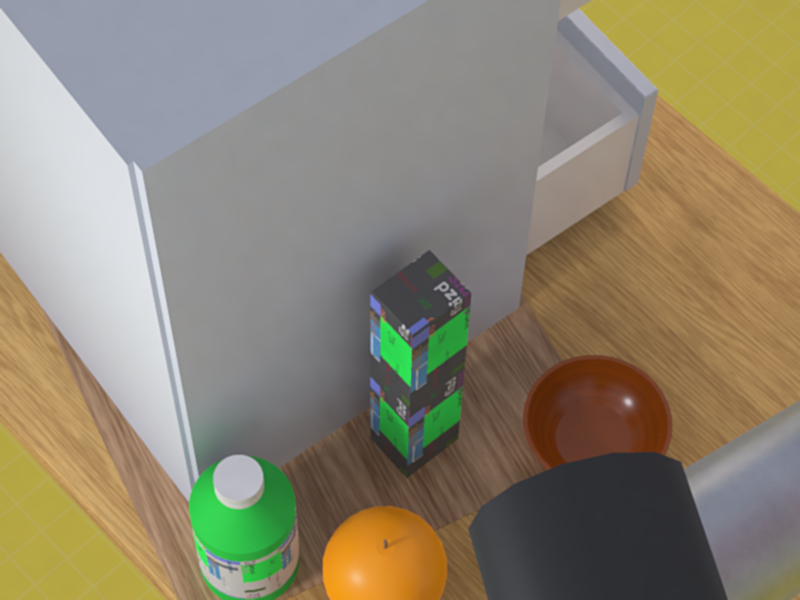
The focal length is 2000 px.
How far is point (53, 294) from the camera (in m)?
1.342
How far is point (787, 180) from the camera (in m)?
2.471
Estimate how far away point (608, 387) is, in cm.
137.3
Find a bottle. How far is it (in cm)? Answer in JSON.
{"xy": [245, 529], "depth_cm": 121.8}
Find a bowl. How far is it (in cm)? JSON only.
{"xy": [595, 411], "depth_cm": 137.3}
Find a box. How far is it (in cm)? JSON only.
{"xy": [417, 362], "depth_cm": 120.7}
